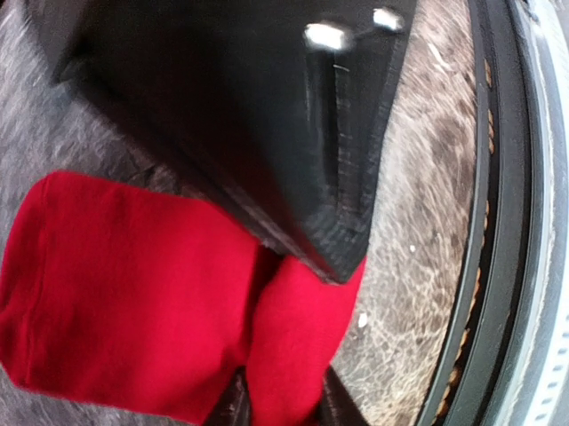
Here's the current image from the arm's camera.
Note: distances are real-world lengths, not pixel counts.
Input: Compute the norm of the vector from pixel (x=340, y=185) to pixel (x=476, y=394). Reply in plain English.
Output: The 3D distance between pixel (x=340, y=185) and pixel (x=476, y=394) comes to 13.2cm.
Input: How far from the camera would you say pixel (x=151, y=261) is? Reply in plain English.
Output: The camera sees pixel (x=151, y=261) at a depth of 9.3cm.
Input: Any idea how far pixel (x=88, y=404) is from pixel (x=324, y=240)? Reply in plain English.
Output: From pixel (x=88, y=404) to pixel (x=324, y=240) it is 10.9cm.
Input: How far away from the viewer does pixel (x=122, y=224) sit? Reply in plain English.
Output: The distance from the camera to pixel (x=122, y=224) is 9.3cm.
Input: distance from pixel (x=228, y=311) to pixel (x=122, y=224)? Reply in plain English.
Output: A straight line from pixel (x=228, y=311) to pixel (x=122, y=224) would be 4.5cm long.
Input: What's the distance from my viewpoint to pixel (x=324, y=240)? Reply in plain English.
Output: Along the camera's viewing axis, pixel (x=324, y=240) is 6.0cm out.
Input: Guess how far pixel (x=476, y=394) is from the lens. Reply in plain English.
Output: In camera coordinates, pixel (x=476, y=394) has a depth of 10.8cm.
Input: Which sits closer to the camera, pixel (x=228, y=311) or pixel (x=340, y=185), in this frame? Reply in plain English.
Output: In the comparison between pixel (x=228, y=311) and pixel (x=340, y=185), the closer to the camera is pixel (x=340, y=185).
